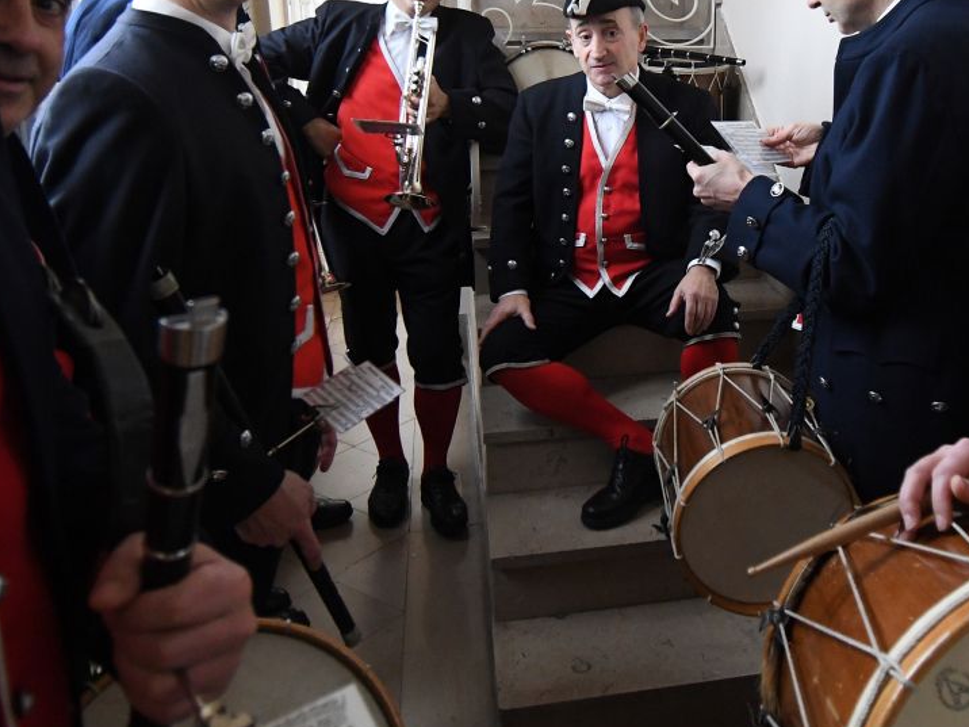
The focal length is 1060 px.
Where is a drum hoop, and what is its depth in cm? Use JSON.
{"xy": [709, 467], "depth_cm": 149.6}
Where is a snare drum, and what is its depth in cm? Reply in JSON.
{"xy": [255, 691], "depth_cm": 96.1}
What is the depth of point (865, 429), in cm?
157.8
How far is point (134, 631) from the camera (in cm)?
71.8
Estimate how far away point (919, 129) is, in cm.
145.0
